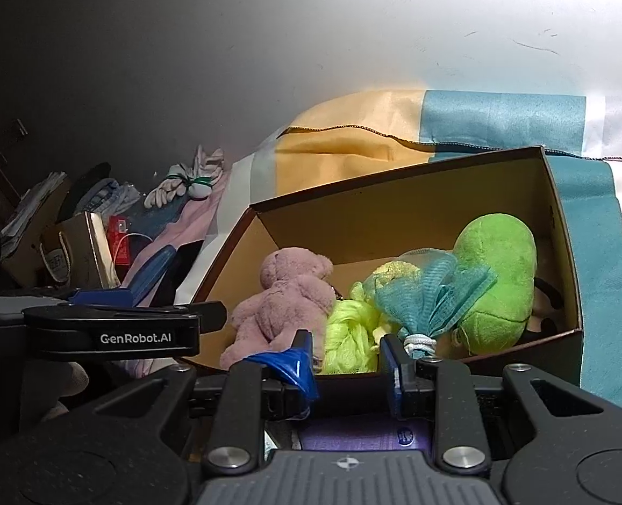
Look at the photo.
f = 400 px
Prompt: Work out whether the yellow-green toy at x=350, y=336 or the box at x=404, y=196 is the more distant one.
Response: box

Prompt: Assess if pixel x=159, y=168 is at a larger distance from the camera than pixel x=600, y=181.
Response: Yep

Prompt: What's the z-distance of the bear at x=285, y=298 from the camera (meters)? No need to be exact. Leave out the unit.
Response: 0.34

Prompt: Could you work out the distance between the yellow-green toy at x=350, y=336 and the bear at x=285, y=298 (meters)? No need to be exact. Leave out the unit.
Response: 0.06

